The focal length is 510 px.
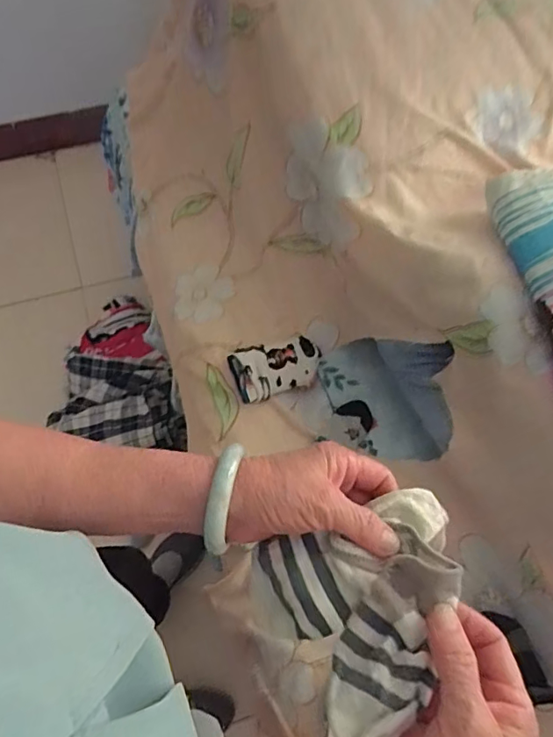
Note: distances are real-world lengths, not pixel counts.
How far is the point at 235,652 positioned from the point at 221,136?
100.9 centimetres

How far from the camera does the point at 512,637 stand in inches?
25.48

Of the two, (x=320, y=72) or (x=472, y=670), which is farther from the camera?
(x=320, y=72)

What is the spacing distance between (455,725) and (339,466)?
15.0 centimetres

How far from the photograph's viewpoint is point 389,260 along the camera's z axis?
0.679 metres

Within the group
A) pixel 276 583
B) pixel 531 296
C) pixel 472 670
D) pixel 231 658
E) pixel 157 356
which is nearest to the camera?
pixel 472 670

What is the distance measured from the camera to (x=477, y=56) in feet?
2.449

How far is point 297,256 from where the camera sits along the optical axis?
32.96 inches

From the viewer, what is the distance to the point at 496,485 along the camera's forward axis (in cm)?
65.0

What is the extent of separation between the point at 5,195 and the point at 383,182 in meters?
1.421

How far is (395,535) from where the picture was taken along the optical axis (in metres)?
0.333

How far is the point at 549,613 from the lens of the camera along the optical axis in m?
0.616

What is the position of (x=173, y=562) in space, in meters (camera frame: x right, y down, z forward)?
(-0.224, 0.422, 1.113)

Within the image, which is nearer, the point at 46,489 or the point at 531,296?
the point at 46,489

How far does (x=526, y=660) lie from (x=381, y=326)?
459 mm

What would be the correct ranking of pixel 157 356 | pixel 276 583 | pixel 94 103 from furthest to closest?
pixel 94 103 > pixel 157 356 > pixel 276 583

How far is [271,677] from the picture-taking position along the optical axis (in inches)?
26.13

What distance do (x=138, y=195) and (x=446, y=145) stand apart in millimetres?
612

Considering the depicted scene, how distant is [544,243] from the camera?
23.53 inches

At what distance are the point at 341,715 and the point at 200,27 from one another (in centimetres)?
94.5

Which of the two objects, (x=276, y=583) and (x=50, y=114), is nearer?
(x=276, y=583)

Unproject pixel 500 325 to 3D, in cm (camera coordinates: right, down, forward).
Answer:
(26.0, -4.9, 59.5)

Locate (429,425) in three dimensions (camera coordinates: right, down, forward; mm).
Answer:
(215, 81, 720)
